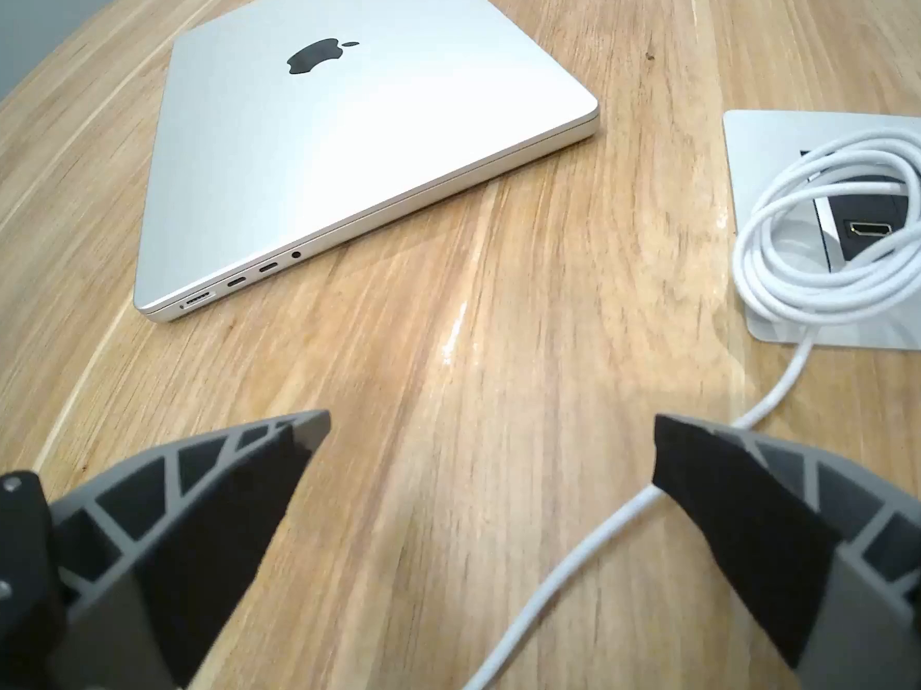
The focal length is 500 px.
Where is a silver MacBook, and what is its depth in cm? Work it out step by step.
Position in the image: (372, 87)
Edge pixels: (147, 190), (516, 26)
Apparent size = √((516 − 147)² + (190 − 26)²) = 404 px
Actual size ≈ 21.9 cm
Distance from the camera = focal length × actual size / apparent size = 500 × 21.9 / 404 = 27.1 cm
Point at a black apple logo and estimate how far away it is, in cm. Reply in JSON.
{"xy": [321, 52], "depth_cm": 30.3}
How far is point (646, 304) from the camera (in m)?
0.174
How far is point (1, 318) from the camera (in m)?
0.247
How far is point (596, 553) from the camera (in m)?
0.131
